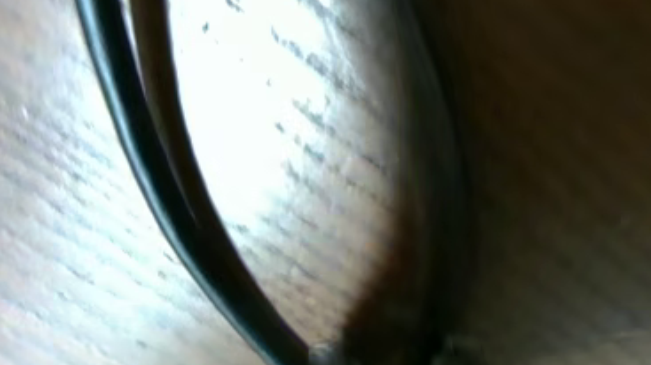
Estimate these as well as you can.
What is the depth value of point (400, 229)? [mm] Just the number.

79

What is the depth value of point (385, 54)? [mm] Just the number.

66

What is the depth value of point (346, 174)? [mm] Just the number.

76

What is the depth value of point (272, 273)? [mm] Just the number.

89

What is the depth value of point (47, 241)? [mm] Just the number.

94

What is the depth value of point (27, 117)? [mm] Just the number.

81

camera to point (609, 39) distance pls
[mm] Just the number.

59

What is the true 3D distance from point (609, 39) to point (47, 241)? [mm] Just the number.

85

